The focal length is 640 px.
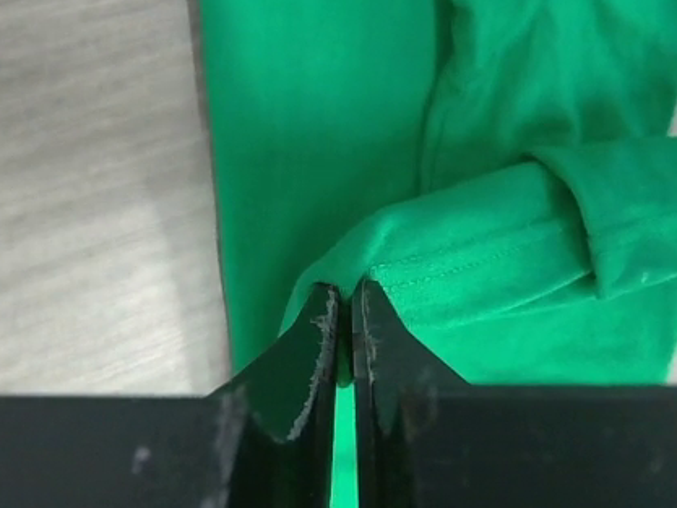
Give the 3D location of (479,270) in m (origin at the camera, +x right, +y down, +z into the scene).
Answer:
(0.040, 0.004, 0.178)

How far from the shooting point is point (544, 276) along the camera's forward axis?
0.186m

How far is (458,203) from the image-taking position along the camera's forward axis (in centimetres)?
18.0

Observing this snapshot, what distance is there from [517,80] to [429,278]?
0.080 metres

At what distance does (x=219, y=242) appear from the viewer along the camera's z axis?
0.204m

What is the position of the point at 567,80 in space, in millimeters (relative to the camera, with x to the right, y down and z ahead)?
(79, -60, 213)

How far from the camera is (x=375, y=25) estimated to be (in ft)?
0.606

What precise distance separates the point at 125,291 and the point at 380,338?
4.87 inches

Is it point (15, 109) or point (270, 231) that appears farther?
point (270, 231)

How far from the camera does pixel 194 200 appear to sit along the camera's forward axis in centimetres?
19.6

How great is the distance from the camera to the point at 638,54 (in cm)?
22.0

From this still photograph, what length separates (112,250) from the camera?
194 millimetres

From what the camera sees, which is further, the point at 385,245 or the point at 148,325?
the point at 148,325

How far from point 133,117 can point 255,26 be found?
0.043 m

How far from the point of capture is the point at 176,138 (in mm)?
185

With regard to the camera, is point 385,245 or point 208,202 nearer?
point 385,245

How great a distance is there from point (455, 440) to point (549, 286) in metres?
0.164

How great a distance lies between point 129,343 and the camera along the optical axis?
0.209 m

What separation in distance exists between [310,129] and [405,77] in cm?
3.4

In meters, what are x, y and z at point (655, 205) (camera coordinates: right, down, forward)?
(0.097, -0.015, 0.190)
